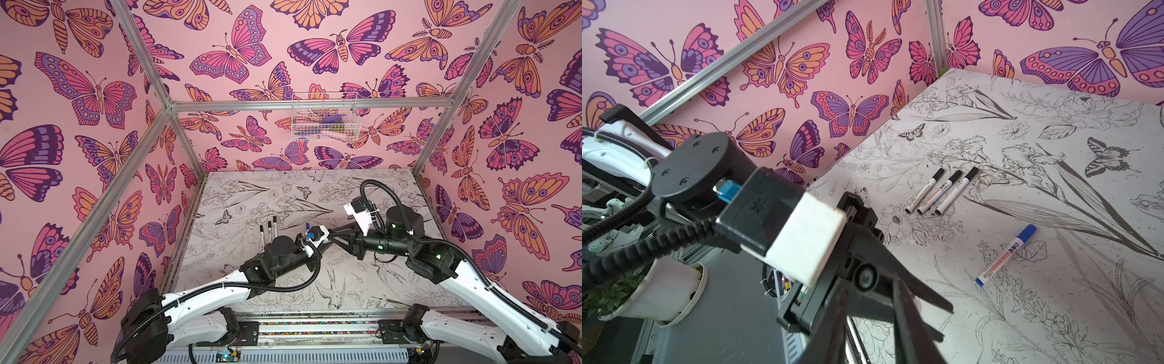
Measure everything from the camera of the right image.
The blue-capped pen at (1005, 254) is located 35.0 cm from the end effector's fingertips.
